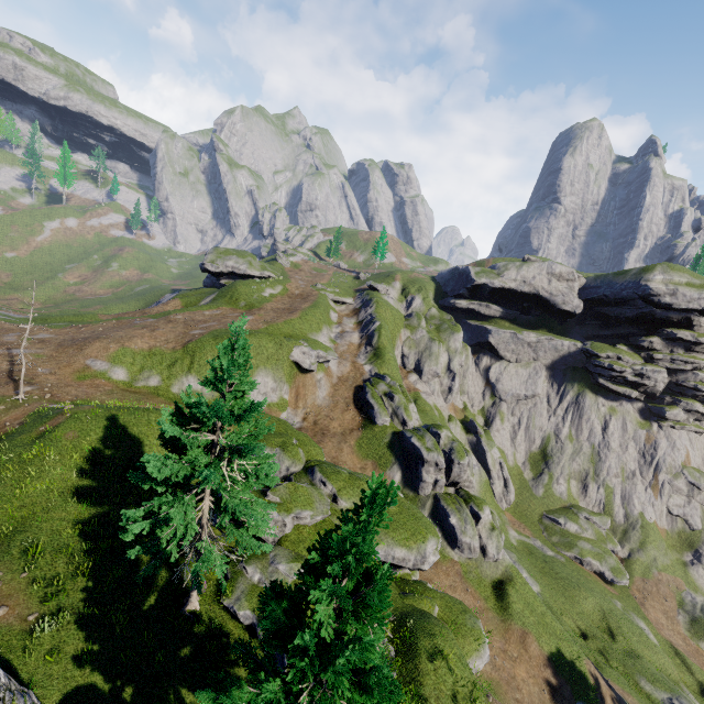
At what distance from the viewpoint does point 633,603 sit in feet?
148

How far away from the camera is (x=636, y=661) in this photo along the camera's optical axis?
3528cm

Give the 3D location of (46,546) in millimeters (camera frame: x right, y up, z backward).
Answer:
(-13347, -8489, -15391)

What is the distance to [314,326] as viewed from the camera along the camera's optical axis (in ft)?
162

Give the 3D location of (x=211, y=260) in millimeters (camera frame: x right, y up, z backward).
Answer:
(-25313, 16578, -63531)

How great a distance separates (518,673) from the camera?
80.7 ft

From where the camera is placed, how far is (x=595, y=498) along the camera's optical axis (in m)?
56.4

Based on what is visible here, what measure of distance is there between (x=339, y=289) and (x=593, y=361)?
46538 millimetres

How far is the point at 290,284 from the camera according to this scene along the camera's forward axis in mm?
62188

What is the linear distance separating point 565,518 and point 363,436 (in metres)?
37.5

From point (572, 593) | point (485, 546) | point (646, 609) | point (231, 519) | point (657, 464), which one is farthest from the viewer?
point (657, 464)

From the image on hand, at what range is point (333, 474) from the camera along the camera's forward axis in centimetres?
2378

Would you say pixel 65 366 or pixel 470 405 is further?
pixel 470 405

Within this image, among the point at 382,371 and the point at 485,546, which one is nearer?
the point at 485,546

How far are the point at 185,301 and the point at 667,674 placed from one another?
7514cm

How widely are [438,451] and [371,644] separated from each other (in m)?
29.1

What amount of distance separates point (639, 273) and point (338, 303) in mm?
51845

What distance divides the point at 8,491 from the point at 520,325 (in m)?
71.4

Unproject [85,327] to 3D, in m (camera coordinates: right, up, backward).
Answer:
(-31.00, 2.88, -40.91)

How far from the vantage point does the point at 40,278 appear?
7831 cm

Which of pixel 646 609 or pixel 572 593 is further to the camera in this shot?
pixel 646 609

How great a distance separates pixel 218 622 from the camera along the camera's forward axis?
14984mm

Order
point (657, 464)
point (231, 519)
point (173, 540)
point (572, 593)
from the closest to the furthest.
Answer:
point (173, 540), point (231, 519), point (572, 593), point (657, 464)
